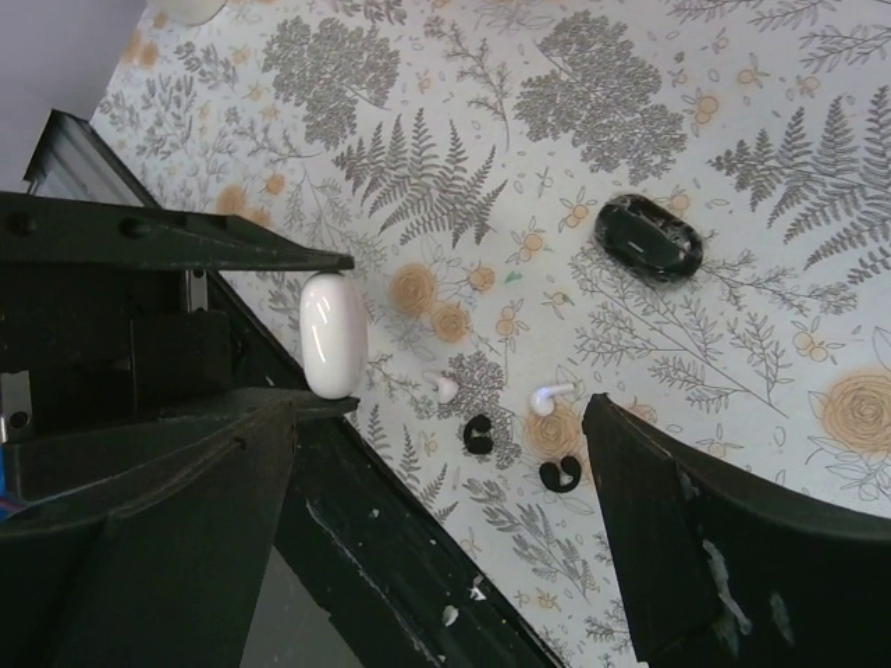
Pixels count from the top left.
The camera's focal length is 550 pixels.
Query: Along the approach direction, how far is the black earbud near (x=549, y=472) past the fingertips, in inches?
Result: 3.2 in forward.
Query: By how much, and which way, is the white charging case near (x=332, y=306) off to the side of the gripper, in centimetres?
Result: It's 4.4 cm to the left.
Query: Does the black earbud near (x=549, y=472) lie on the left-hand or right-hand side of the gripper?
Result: Looks like right.
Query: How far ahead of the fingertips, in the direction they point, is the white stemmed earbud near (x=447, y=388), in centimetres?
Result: I'd say 13.9 cm.
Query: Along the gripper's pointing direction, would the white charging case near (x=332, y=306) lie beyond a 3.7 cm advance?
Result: yes
